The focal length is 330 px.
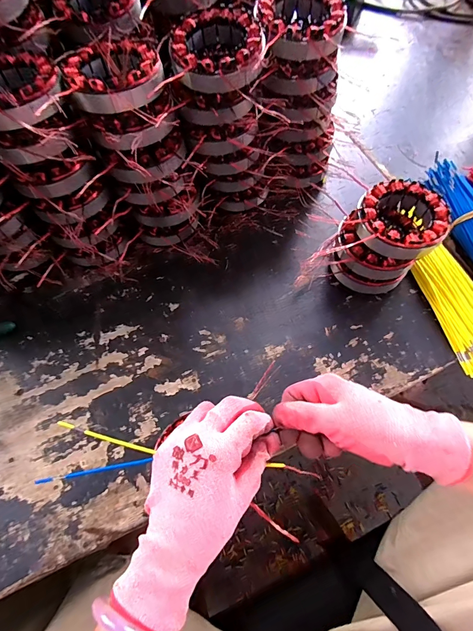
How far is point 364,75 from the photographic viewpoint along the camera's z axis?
59.1 centimetres

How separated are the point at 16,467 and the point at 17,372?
98mm

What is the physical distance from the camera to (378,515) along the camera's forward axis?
77.9 centimetres

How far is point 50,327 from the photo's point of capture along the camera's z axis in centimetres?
38.6

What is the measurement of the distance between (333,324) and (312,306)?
32mm

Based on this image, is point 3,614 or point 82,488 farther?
point 3,614

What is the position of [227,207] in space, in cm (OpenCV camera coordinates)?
(-1.2, -14.4, 44.5)

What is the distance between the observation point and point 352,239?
1.177ft

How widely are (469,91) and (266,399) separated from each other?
0.651 metres

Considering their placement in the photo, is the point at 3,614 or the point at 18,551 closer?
the point at 18,551

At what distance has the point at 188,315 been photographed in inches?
15.42

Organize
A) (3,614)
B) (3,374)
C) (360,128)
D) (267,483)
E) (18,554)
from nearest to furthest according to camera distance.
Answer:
(18,554) < (3,374) < (3,614) < (360,128) < (267,483)

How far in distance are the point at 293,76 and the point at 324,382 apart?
308 millimetres

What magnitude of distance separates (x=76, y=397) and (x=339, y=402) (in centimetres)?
26.3

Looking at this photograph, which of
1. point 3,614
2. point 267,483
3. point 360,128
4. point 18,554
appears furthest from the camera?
point 267,483

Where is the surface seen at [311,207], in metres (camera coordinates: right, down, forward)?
(0.103, -0.149, 0.462)

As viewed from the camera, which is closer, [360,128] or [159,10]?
[159,10]

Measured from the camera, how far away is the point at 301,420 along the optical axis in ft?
0.902

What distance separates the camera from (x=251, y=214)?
0.460 m

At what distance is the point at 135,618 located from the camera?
20.9 centimetres

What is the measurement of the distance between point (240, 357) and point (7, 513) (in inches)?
10.05

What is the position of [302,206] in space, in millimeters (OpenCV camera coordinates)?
(91, -150, 461)

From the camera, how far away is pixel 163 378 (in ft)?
1.169
